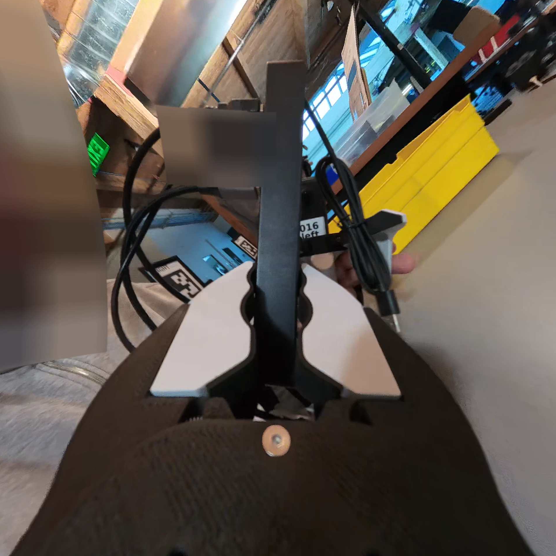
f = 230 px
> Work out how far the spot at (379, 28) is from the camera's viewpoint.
127.7 cm.
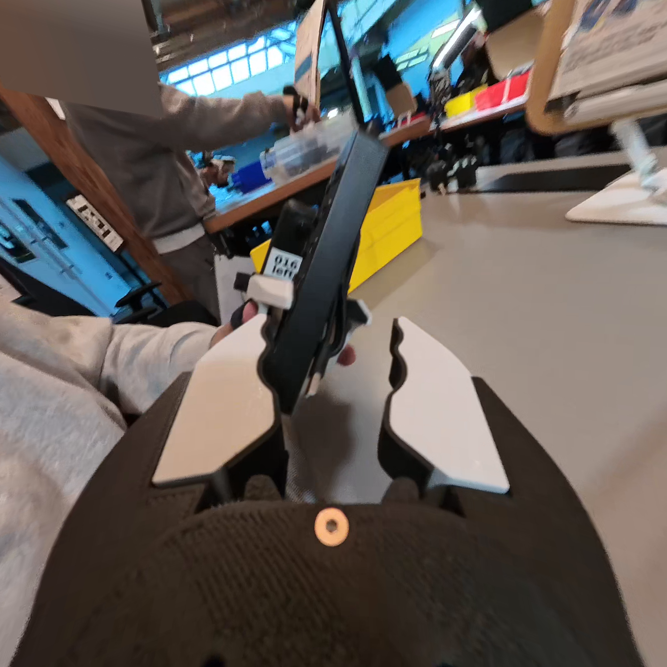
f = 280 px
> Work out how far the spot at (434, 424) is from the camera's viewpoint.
7.5 cm.
